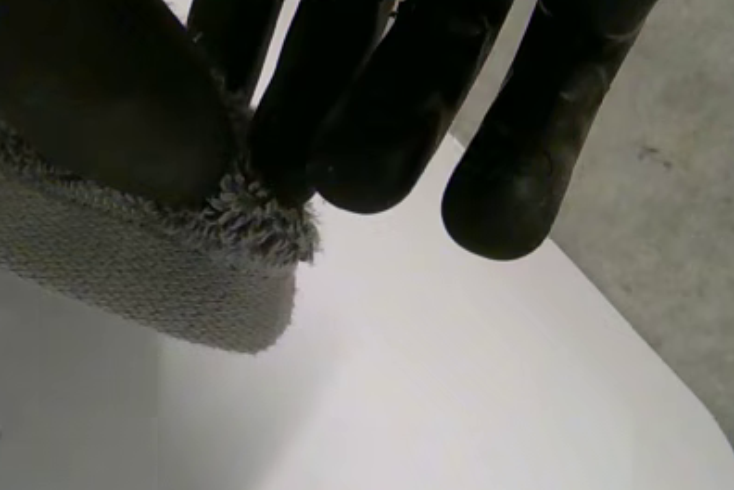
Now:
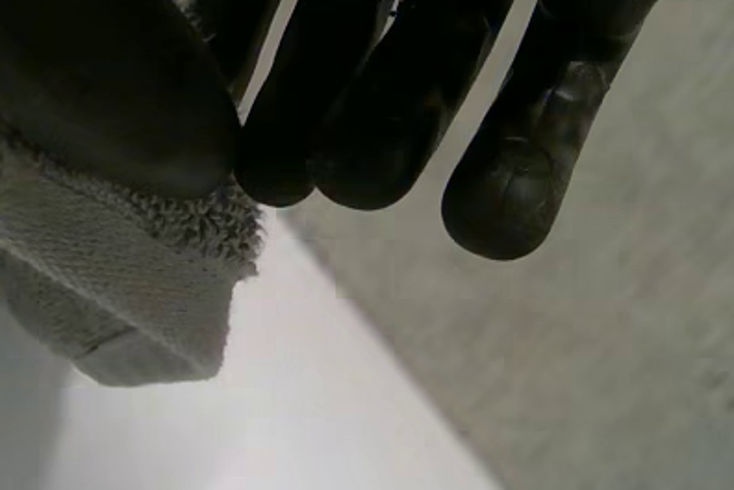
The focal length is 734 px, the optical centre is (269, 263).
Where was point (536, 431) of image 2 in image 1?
out of view
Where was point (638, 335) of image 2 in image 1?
out of view
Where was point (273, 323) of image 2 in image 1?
hidden
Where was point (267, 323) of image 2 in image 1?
hidden
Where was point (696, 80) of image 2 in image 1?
out of view
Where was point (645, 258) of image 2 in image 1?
out of view
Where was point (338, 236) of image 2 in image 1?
hidden
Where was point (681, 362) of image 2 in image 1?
out of view
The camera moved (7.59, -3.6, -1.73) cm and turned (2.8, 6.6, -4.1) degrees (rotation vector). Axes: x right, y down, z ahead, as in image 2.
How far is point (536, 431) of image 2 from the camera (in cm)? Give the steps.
Same point in image 1: out of view, so can't triangulate
Depth ≈ 66.6 cm
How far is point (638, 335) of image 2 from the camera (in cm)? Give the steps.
Same point in image 1: out of view, so can't triangulate
Depth ≈ 61.4 cm
